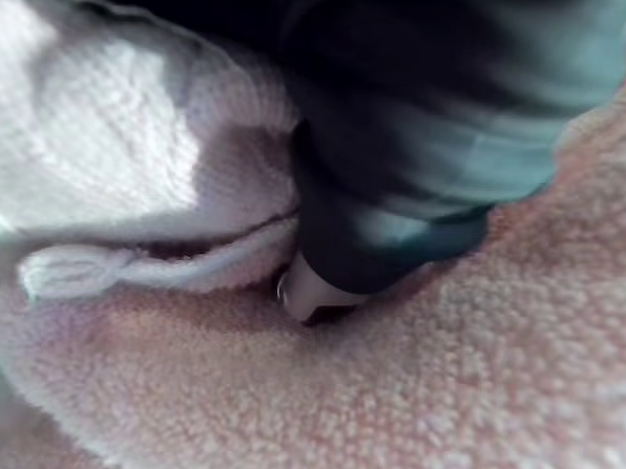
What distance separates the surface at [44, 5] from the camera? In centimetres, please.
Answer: About 7.0 cm.
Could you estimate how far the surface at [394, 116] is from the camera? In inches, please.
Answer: About 2.6 in.
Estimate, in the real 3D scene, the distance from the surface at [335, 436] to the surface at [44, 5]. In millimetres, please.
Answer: About 111 mm.
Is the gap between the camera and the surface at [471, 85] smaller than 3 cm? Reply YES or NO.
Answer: NO.
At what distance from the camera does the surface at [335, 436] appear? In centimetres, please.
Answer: About 6.5 cm.
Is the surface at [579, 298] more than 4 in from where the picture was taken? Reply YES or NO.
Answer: NO.
